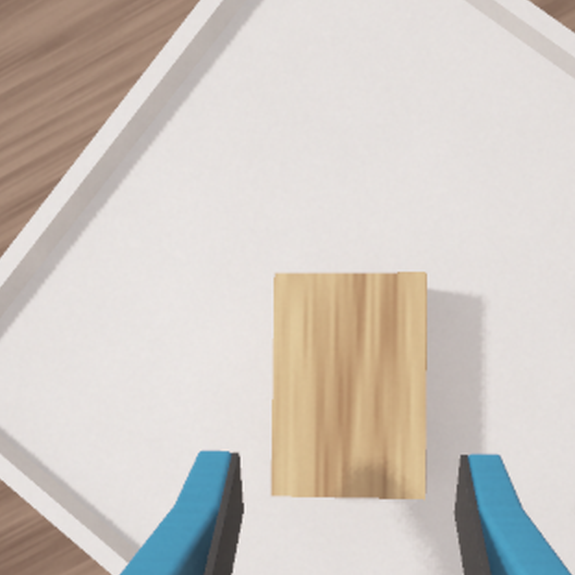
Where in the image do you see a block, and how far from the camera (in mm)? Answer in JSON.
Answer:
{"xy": [350, 385], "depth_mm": 227}

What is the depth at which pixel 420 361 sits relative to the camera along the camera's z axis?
0.734 ft

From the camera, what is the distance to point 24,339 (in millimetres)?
285

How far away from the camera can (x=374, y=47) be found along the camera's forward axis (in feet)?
0.907

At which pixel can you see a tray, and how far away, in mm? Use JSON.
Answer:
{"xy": [551, 339], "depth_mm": 250}

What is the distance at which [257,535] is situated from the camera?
10.20 inches

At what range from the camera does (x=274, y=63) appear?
28.2 centimetres
